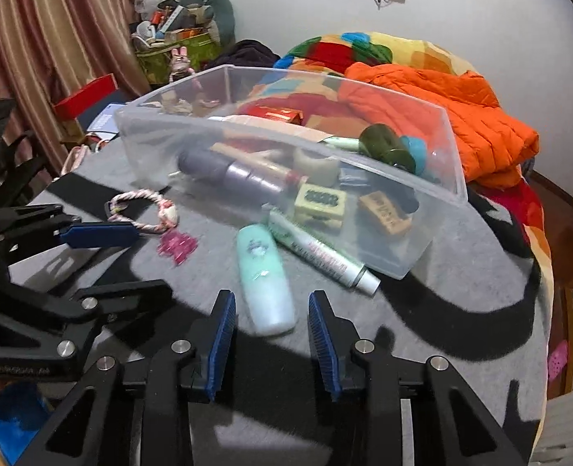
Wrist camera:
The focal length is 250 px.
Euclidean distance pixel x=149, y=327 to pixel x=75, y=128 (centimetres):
113.5
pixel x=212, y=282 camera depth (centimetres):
14.5
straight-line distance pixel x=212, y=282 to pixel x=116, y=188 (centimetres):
15.2
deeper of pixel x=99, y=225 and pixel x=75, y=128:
pixel x=75, y=128
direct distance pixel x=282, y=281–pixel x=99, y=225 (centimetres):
12.6
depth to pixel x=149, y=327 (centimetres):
12.1
